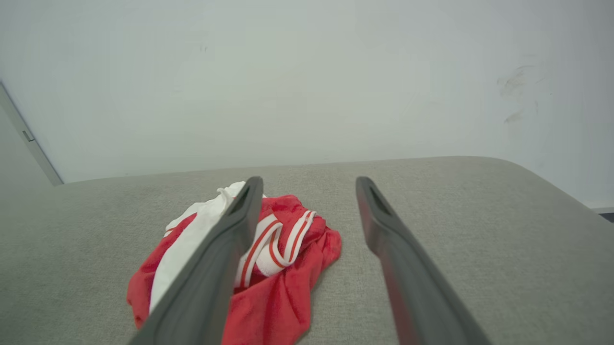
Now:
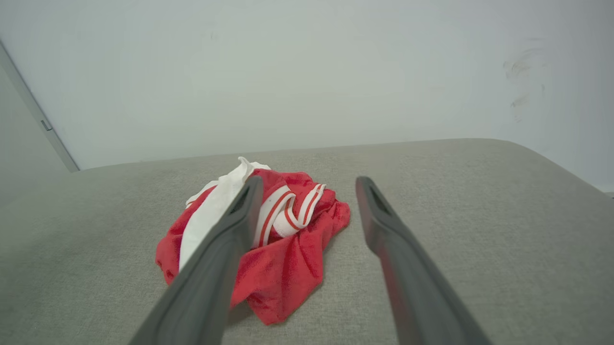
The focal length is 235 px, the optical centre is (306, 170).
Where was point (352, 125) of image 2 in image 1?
[345, 140]
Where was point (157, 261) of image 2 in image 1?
[128, 301]
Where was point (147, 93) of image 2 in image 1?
[134, 105]
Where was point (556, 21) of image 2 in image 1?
[549, 38]
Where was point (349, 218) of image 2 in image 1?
[341, 249]
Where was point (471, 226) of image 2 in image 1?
[469, 259]
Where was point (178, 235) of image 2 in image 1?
[150, 274]
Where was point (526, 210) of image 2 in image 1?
[526, 240]
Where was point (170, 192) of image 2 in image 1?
[151, 214]
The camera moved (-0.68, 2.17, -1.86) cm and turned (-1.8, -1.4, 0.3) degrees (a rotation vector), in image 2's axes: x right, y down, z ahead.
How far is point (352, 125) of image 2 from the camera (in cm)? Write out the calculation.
In image 1: (345, 140)
Lens distortion: small
With the camera's turn undone = (345, 140) rotated by (1.8, 1.4, -0.3) degrees = (351, 132)
Shift in y = 132 - 125 = 7 px, too small to triangulate
Estimated depth ~ 64.3 cm
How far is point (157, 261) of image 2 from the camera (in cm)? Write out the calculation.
In image 1: (128, 301)
Lens distortion: too large to triangulate
Estimated depth ~ 23.8 cm
